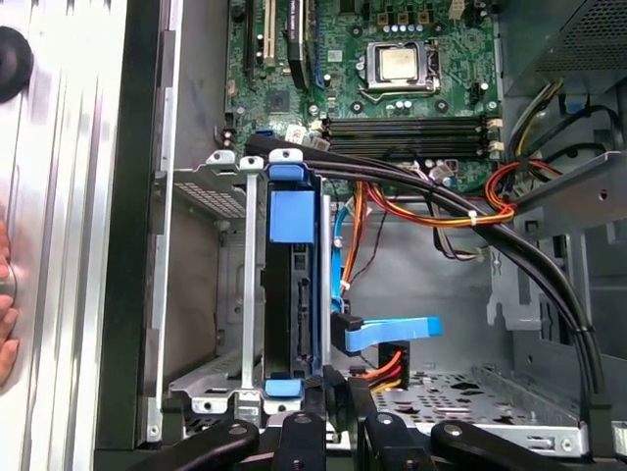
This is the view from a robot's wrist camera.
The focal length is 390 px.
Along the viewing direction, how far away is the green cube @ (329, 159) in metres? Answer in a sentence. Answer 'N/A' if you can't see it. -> N/A
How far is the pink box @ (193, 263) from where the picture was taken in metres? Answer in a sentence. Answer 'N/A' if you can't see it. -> N/A
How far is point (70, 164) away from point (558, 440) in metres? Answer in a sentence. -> distance from point (70, 164) to point (558, 440) is roughly 0.444 m
